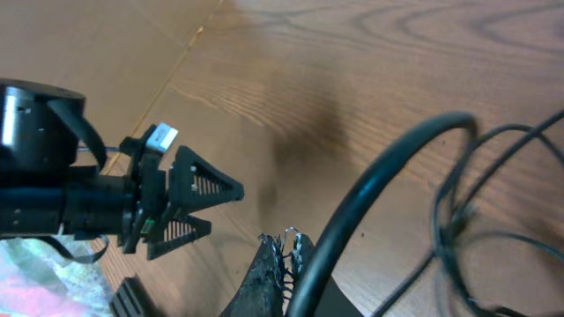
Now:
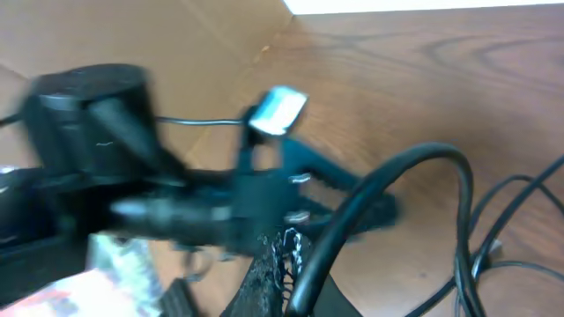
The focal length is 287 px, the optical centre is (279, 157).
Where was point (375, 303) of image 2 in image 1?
hidden
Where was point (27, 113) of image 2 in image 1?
moved
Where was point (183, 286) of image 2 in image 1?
[133, 285]
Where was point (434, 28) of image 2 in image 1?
[360, 0]
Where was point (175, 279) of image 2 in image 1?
[124, 279]
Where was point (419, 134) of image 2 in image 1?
[351, 104]
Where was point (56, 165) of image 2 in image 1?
moved
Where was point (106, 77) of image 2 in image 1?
moved
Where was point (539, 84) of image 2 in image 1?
[451, 48]
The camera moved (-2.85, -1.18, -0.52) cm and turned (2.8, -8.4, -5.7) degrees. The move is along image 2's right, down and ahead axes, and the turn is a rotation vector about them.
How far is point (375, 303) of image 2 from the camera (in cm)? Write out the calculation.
In image 1: hidden, so can't triangulate
Estimated depth: about 36.1 cm
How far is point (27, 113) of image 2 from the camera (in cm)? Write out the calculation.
In image 1: it moved, so can't triangulate
Estimated depth: about 15.2 cm
